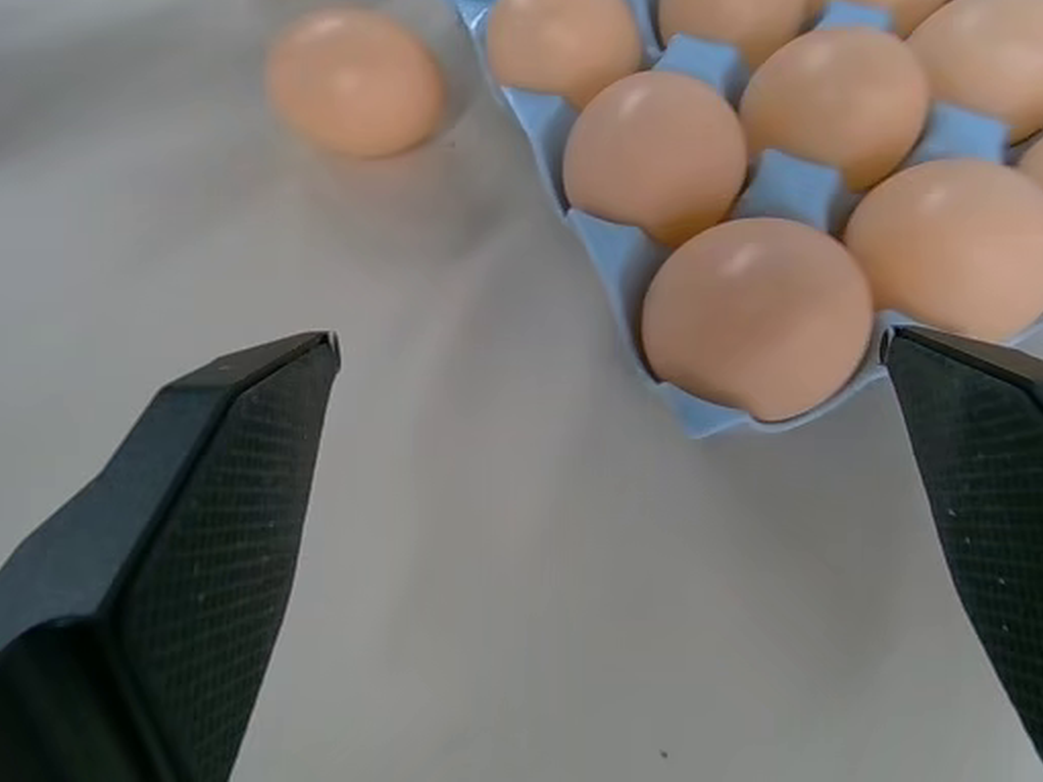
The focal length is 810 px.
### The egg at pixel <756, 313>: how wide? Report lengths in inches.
Looks like 1.7 in.

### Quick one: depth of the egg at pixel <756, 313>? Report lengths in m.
It's roughly 0.150 m from the lens.

